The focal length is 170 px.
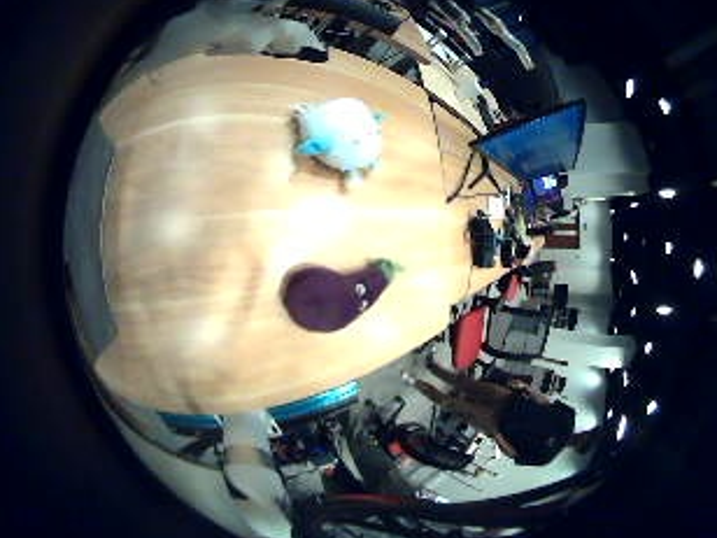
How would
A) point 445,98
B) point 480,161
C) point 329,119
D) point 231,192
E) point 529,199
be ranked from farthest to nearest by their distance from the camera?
point 529,199, point 480,161, point 445,98, point 231,192, point 329,119

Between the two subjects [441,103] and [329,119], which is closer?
[329,119]

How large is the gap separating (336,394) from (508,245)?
1.02 meters

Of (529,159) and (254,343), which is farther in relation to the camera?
(529,159)

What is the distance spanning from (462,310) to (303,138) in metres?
1.76

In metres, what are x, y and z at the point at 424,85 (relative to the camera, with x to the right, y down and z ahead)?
(0.228, -0.673, 0.386)

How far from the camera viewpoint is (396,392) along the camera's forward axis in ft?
4.75

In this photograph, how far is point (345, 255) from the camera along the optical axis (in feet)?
0.97

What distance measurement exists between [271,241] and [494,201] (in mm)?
977

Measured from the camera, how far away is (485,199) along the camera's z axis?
24.62 inches

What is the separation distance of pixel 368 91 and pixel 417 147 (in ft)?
0.59

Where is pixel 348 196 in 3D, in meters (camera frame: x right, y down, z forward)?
(-0.020, -0.122, 0.282)

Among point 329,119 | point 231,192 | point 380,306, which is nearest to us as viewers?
point 329,119

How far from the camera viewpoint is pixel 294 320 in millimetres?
220

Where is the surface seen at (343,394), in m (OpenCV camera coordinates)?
(-0.045, 0.318, 0.394)

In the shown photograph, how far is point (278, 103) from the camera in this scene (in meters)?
0.20

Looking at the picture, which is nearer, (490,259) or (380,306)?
(380,306)

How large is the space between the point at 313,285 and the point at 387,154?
294mm

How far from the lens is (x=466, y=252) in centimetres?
56.0

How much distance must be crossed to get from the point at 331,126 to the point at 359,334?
0.34m

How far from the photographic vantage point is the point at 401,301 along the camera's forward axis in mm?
366

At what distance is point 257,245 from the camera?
22.9 centimetres

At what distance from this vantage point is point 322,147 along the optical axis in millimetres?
186
